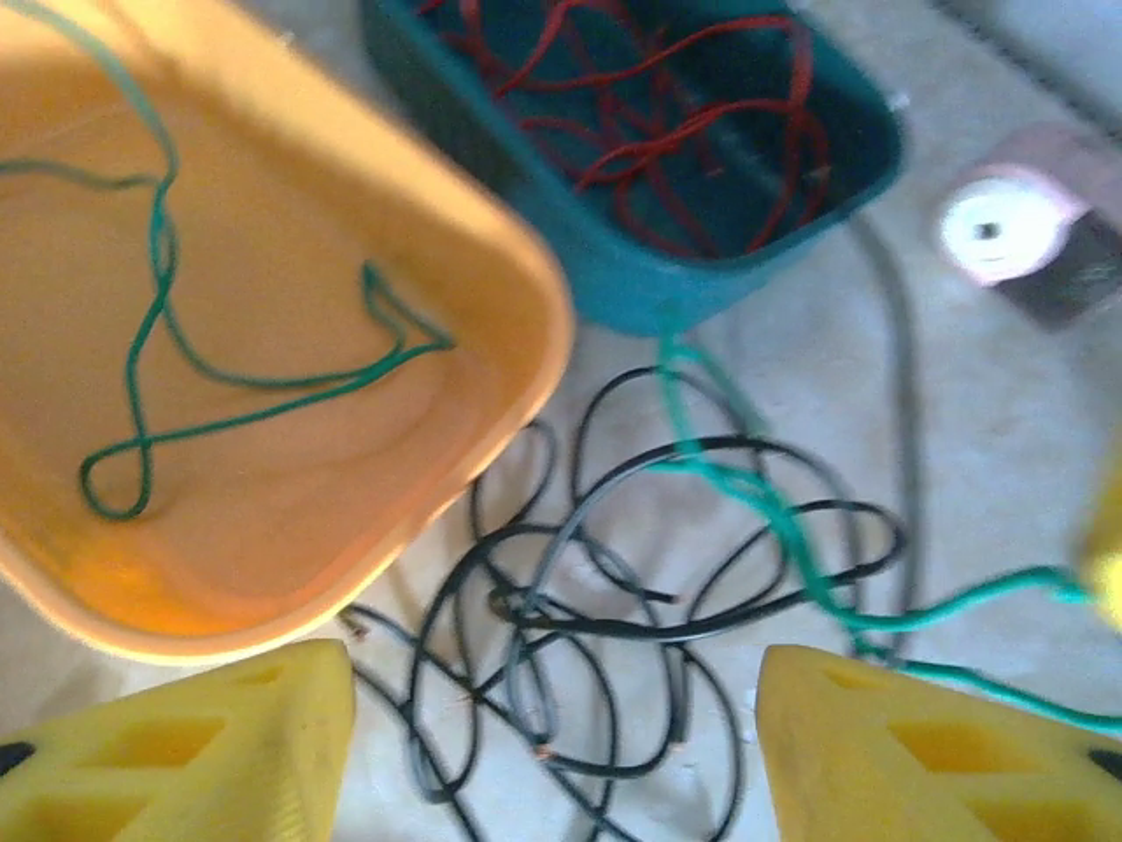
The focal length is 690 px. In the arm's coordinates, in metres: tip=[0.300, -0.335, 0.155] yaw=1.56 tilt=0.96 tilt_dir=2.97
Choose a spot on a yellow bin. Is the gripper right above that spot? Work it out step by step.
Yellow bin: at (277, 516)
Spot straight below the gripper: (458, 741)
Offset right in the picture ~ -0.065 m
Offset up in the picture ~ 0.067 m
Picture right, in the arm's axes = (cos(yaw), sin(yaw)) = (cos(1.56), sin(1.56)) = (0.011, 1.000)
Picture up, in the arm's axes = (-sin(yaw), cos(yaw)) = (-1.000, 0.011)
Move = offset right * picture right + offset up * picture up = -0.065 * (0.011, 1.000) + 0.067 * (-1.000, 0.011) = (-0.068, -0.064) m
New position = tip + move = (0.300, -0.335) + (-0.068, -0.064) = (0.232, -0.399) m
Distance to move = sqrt((-0.068)**2 + (-0.064)**2) = 0.093 m
Lined up (within 0.02 m)? 0.093 >= 0.02, so no
